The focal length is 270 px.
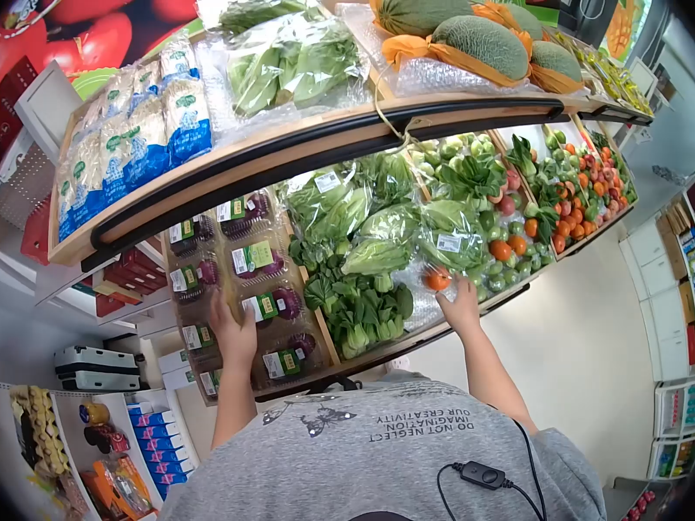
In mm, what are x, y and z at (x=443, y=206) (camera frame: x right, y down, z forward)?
(241, -135, 631)

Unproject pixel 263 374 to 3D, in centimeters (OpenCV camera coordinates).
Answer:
(-20.6, 28.4, 60.2)

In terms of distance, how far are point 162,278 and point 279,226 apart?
54.1 cm

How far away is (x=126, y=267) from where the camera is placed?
26.42 inches

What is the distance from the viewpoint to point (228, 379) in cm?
35.8

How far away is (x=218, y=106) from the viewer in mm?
311

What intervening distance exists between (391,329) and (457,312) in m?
0.220

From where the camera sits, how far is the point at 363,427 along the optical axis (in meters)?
0.199

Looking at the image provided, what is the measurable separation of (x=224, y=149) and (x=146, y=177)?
112 mm

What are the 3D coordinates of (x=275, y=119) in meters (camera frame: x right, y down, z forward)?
(-0.083, -0.164, 0.271)

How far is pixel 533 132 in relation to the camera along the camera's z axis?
0.815 metres

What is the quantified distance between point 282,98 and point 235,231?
456mm

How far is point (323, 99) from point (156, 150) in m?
0.243

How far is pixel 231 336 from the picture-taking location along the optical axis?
15.21 inches

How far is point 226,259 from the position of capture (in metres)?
0.665

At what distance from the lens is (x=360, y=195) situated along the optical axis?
669 mm

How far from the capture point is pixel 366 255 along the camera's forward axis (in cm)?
62.5

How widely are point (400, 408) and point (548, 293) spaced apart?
66.00 inches
